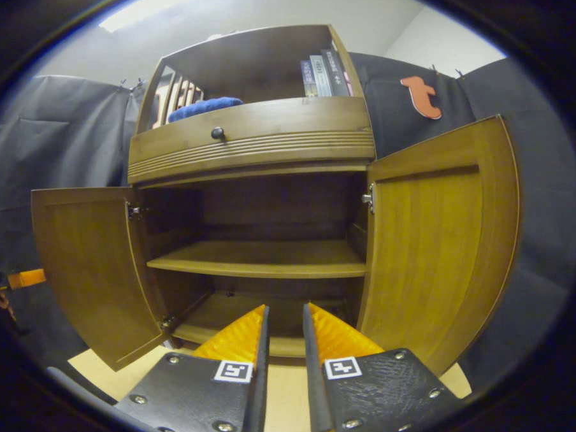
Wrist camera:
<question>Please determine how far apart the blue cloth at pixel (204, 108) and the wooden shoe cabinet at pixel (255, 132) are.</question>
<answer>16.1 centimetres</answer>
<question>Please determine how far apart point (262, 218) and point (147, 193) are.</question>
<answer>36.9 centimetres</answer>
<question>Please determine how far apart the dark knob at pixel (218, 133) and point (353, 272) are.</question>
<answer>38.7 centimetres</answer>
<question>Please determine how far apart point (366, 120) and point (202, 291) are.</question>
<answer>76.5 centimetres</answer>
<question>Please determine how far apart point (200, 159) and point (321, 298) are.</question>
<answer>64.7 centimetres</answer>
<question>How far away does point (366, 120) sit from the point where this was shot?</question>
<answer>30.4 centimetres</answer>
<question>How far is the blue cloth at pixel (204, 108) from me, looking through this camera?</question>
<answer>35.8 centimetres</answer>
